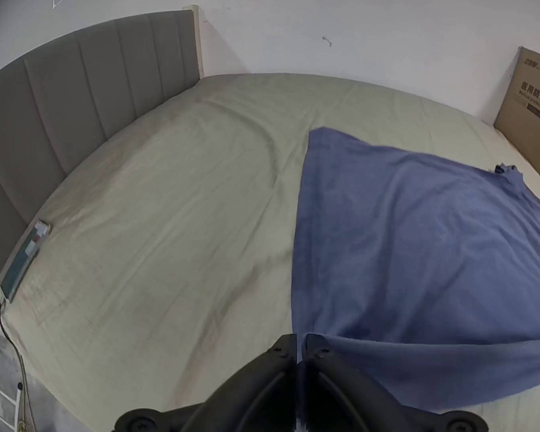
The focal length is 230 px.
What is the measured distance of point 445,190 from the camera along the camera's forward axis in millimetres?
306

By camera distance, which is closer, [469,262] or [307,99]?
[469,262]

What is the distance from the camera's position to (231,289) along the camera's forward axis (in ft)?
0.690

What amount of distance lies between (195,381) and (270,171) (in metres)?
0.286

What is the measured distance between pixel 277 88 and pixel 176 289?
0.708 metres

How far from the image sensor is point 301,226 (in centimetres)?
25.9

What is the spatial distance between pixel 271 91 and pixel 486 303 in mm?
755

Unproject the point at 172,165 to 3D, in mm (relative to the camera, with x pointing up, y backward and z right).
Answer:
(90, -377, -173)

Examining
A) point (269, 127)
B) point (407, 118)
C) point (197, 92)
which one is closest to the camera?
point (269, 127)

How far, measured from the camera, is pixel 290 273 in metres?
0.219

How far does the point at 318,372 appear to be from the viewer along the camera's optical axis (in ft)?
0.233

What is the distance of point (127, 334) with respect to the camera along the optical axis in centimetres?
17.6

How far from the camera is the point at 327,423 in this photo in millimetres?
62

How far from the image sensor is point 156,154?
414mm

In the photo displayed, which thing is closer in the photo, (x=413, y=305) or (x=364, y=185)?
(x=413, y=305)

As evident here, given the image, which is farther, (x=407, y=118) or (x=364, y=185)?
(x=407, y=118)

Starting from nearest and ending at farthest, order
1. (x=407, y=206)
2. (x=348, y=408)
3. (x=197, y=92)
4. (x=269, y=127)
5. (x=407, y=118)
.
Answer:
(x=348, y=408) < (x=407, y=206) < (x=269, y=127) < (x=407, y=118) < (x=197, y=92)

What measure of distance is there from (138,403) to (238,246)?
0.190 m

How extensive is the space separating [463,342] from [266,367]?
209 mm

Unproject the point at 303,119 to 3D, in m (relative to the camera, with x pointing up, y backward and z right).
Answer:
(0.222, -0.486, 0.070)

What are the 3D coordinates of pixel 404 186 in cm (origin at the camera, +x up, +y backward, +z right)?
(5.1, -30.9, 20.7)

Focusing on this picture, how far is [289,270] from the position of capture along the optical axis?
22.1cm

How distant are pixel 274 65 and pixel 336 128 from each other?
0.694 metres
